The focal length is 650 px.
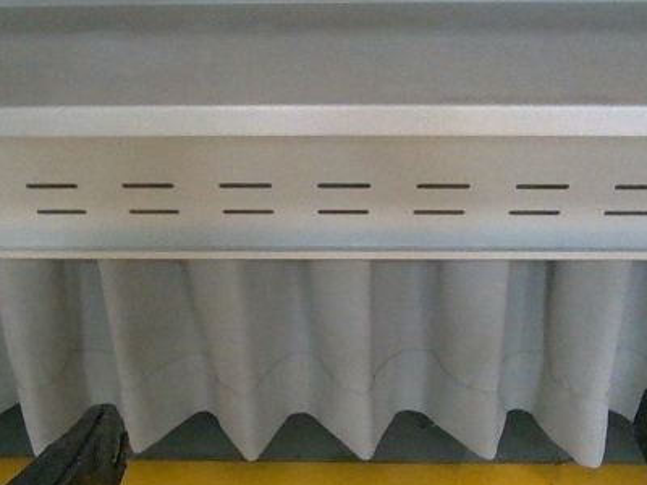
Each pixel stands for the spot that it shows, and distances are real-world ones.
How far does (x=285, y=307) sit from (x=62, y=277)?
9.80 inches

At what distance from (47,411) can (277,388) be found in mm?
263

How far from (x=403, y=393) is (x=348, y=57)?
1.467 feet

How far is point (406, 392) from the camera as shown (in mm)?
737

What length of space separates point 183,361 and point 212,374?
38 millimetres

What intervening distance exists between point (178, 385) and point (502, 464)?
0.395 meters

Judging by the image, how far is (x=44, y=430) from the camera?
71.9 cm

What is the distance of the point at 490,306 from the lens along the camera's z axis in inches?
27.64

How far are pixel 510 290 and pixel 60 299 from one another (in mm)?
500

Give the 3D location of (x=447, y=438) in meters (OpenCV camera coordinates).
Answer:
(0.151, 0.241, 0.785)

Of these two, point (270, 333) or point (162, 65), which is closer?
point (162, 65)

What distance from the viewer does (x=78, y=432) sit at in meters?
0.086

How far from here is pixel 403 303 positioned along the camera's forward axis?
74.4cm

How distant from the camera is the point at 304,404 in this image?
762 millimetres

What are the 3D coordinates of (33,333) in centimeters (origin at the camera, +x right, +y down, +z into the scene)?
(-31.4, 9.9, 67.9)

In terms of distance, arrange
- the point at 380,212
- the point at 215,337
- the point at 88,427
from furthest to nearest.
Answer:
the point at 215,337 → the point at 380,212 → the point at 88,427

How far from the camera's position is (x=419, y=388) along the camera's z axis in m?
0.737

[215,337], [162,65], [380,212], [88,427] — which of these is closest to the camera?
[88,427]

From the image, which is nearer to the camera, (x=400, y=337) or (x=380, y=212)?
(x=380, y=212)

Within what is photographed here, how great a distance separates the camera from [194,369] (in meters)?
0.731

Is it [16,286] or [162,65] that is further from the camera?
[16,286]

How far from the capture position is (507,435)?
77.5 cm

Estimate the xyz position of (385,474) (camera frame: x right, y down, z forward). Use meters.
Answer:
(0.074, 0.279, 0.766)
